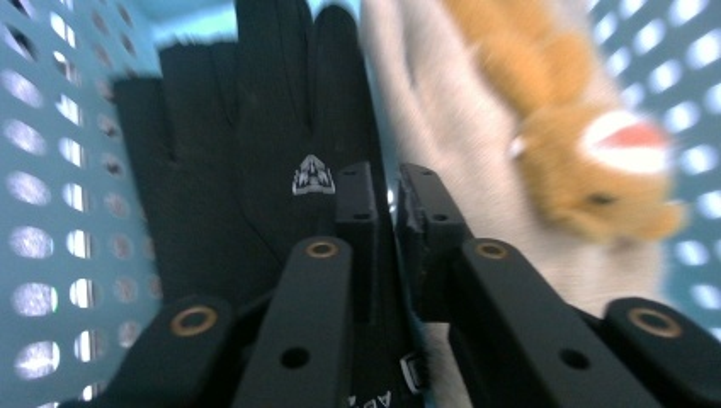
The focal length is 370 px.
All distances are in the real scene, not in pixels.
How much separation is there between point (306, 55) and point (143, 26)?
93 millimetres

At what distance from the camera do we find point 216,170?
0.128m

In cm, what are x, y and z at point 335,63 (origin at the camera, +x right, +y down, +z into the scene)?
(-0.9, -5.3, 14.0)

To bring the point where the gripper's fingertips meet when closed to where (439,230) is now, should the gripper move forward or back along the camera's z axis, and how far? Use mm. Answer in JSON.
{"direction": "back", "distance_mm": 31}

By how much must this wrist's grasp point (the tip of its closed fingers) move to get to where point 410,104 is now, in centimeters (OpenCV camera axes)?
(0.7, -4.0, 1.3)

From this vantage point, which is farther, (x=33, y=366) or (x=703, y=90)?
(x=703, y=90)

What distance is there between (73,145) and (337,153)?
0.086 m

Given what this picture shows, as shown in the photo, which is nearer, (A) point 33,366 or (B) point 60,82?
(A) point 33,366

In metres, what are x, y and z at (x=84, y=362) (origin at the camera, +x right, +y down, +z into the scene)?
(-0.078, 0.045, 0.103)

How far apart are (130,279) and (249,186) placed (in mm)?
54

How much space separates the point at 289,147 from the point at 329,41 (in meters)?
0.046

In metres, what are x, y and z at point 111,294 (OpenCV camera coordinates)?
(-0.080, 0.030, 0.118)

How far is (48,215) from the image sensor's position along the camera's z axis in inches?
4.09

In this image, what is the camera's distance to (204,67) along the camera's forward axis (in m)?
0.138

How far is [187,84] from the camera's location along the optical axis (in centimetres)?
13.6

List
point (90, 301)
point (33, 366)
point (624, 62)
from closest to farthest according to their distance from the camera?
point (33, 366), point (90, 301), point (624, 62)

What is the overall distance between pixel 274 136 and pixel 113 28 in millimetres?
92

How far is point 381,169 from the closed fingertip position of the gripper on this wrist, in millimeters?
28

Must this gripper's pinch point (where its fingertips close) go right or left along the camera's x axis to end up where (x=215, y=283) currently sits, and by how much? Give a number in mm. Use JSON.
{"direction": "left", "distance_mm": 58}

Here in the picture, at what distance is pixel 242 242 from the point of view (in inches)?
4.79

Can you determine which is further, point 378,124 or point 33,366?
point 378,124

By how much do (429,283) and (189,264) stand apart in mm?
85

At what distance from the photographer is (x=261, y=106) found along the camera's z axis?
13.2 cm

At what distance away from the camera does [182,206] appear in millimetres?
129

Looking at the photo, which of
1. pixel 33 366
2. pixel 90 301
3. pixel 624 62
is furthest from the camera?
pixel 624 62

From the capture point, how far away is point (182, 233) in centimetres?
12.8

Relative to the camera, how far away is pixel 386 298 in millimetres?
115
